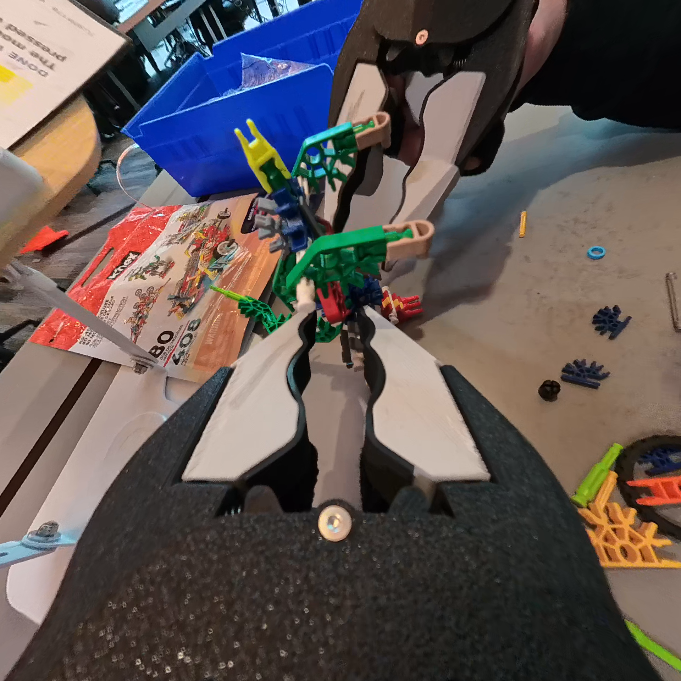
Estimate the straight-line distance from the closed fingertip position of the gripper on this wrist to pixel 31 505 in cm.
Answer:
32.3

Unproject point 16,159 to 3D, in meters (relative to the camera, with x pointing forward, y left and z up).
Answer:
(0.118, 0.134, 0.075)

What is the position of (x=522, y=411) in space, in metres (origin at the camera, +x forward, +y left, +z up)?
(0.168, -0.107, -0.042)

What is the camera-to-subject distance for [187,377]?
24.8 centimetres

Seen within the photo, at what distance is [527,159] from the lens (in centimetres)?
26.1

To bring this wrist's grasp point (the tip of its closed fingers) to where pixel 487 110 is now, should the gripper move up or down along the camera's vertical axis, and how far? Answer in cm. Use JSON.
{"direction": "up", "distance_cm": 9.5}

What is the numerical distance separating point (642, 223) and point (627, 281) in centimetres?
5.2

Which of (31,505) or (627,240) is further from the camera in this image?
(31,505)

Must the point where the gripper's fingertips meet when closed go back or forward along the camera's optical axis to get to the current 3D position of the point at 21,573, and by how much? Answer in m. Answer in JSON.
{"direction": "forward", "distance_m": 0.061}

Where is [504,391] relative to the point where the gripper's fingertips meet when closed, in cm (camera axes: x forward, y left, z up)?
(2.4, -10.1, -4.7)

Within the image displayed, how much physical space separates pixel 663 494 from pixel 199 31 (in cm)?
345.0

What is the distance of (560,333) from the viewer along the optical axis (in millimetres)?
182

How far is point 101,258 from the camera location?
428mm

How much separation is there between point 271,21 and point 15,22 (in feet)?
1.207

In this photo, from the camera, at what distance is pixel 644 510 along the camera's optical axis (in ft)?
0.422

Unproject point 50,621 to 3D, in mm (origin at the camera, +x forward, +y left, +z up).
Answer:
(43, 44, -43)

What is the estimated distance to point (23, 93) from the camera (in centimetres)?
13.6

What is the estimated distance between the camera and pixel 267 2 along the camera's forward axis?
2.618 meters

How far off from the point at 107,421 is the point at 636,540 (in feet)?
1.207

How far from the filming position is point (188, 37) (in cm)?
273.3

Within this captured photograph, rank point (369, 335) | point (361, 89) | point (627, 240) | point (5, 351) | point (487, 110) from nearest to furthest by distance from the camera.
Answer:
point (369, 335) → point (487, 110) → point (361, 89) → point (627, 240) → point (5, 351)

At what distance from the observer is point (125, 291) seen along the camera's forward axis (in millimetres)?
349

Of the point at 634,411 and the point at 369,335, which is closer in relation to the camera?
the point at 369,335

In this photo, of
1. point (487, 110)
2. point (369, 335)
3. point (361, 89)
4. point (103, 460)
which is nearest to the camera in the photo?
point (369, 335)

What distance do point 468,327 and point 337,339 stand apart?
98 millimetres

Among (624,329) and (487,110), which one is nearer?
(487,110)

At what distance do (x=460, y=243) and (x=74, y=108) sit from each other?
0.258m
